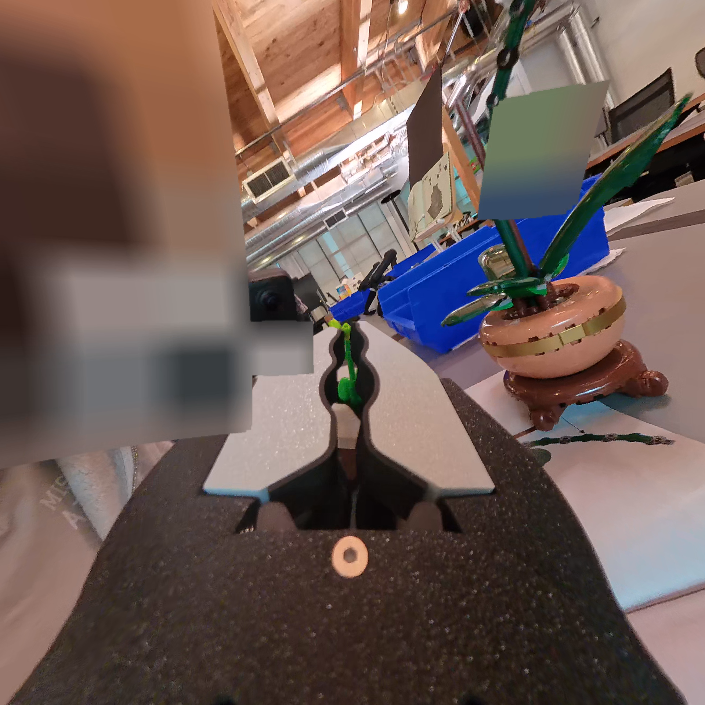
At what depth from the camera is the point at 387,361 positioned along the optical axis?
10.2 cm

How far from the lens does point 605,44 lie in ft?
12.670

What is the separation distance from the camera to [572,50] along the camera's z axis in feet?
13.613

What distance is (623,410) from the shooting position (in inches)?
6.95

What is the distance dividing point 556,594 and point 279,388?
7.5 centimetres

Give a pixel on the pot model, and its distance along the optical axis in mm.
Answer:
(553, 335), 165 mm

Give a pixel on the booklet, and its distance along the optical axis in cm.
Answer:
(629, 496), 12.8 cm

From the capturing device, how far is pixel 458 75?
422.2 centimetres

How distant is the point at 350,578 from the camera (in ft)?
0.155

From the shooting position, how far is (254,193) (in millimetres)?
4209

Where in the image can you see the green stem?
(350, 365)

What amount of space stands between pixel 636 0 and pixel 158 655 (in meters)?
6.244

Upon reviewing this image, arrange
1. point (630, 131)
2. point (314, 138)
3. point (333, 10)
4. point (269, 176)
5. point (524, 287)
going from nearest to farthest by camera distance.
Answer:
point (524, 287)
point (630, 131)
point (333, 10)
point (269, 176)
point (314, 138)

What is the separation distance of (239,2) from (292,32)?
0.732 metres

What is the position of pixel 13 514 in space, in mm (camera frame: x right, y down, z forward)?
(-209, 100, 183)

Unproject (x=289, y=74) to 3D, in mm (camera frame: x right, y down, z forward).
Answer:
(-770, -3395, 3615)

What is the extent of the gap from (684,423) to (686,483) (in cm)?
4.8

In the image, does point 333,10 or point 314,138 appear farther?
point 314,138

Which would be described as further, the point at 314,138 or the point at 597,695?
the point at 314,138

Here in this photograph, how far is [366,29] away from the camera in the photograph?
3.103 m
